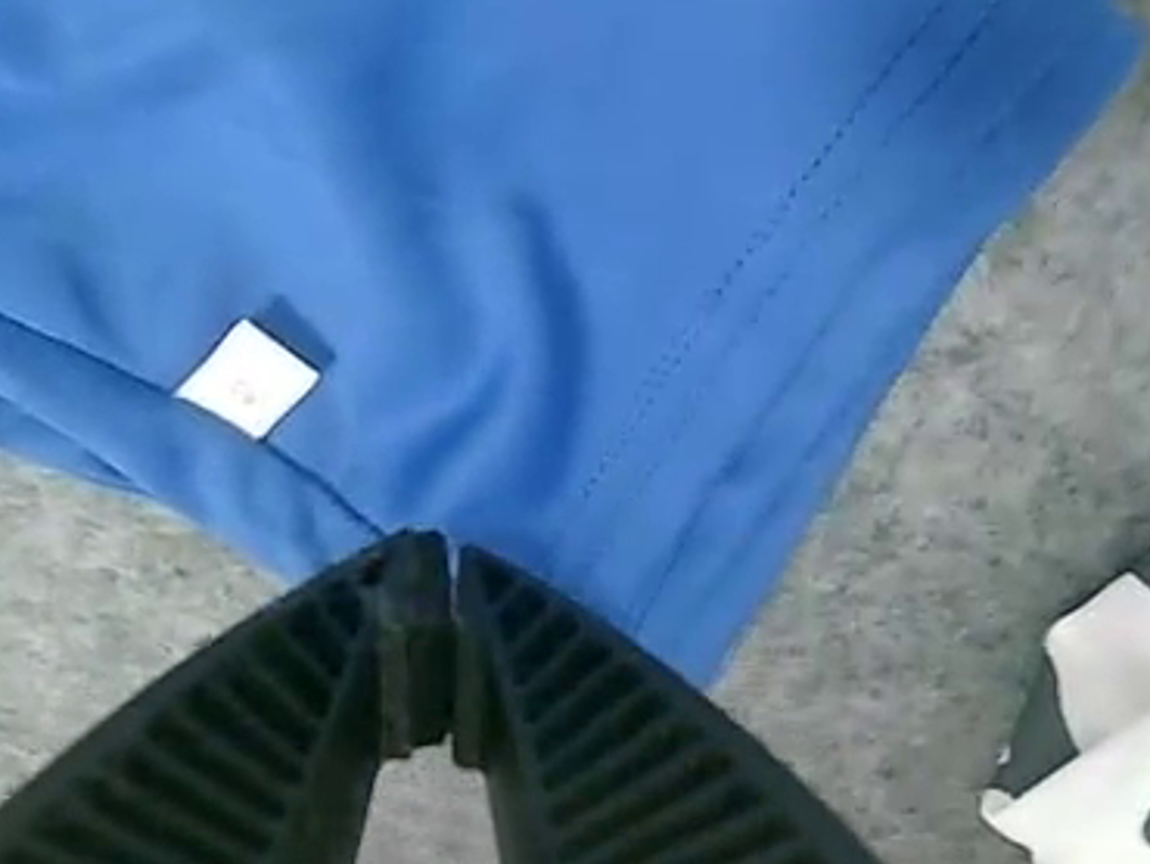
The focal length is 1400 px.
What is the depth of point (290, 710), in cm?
10.5
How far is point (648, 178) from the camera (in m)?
0.212
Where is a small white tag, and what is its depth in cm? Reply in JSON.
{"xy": [250, 380], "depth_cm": 21.4}
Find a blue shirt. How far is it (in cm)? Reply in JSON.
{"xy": [498, 4], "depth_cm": 19.9}
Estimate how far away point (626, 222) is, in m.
0.214
